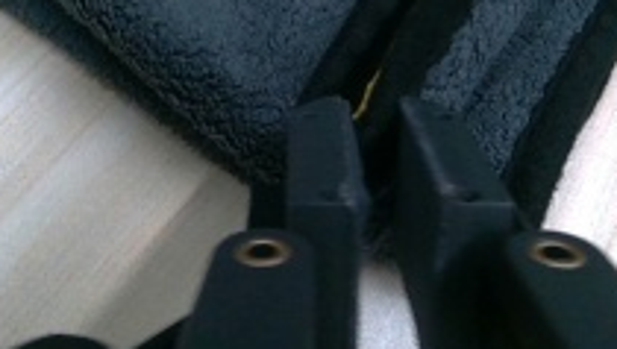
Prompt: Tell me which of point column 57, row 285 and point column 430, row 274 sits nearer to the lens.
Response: point column 430, row 274

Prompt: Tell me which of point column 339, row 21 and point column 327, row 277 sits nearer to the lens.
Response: point column 327, row 277

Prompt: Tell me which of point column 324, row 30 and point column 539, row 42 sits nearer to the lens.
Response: point column 324, row 30

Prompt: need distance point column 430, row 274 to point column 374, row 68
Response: about 51 mm

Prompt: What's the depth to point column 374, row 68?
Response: about 120 mm

